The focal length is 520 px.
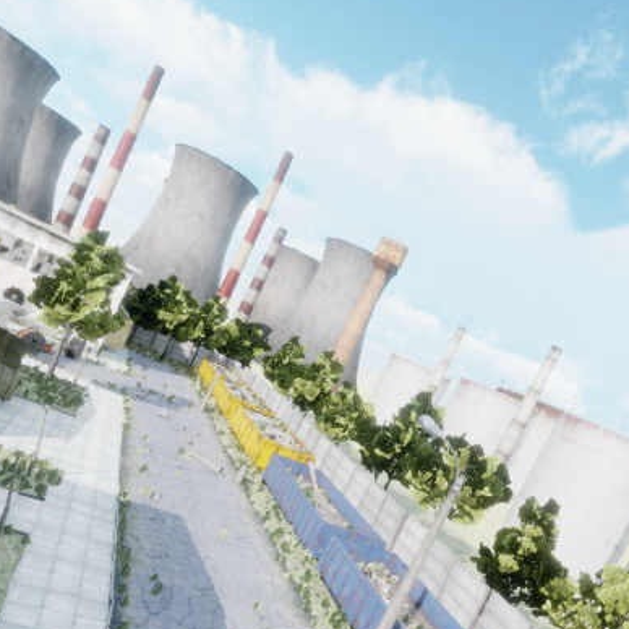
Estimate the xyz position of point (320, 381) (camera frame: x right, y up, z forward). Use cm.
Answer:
(65, -817, 5923)

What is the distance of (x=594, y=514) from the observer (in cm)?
5513

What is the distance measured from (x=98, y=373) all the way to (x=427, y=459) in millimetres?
31273

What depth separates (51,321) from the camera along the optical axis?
37.3 m

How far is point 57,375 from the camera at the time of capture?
41.1m

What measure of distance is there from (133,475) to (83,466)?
9.28 ft

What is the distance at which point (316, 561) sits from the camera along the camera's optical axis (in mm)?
27538

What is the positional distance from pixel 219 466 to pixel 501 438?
47.0 meters

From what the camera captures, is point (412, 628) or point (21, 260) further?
point (21, 260)

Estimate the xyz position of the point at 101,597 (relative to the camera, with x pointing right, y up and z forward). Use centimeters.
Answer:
(-723, -962, 1632)

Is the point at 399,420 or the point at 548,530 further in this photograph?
the point at 399,420

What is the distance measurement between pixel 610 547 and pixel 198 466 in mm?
48845

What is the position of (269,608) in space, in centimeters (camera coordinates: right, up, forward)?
(-190, -1254, 2035)

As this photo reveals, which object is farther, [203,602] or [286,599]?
[286,599]

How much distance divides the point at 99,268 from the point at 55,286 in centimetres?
323

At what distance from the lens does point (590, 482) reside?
184 ft

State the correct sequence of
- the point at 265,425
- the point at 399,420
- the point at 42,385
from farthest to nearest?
the point at 265,425
the point at 399,420
the point at 42,385

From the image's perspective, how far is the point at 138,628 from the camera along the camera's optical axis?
1559 cm

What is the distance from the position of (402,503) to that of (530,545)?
87.4 ft

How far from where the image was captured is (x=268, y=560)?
81.8ft

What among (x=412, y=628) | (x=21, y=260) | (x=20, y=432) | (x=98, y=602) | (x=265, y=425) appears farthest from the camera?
(x=21, y=260)

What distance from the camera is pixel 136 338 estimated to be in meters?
78.6

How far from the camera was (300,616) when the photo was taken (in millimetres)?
20787
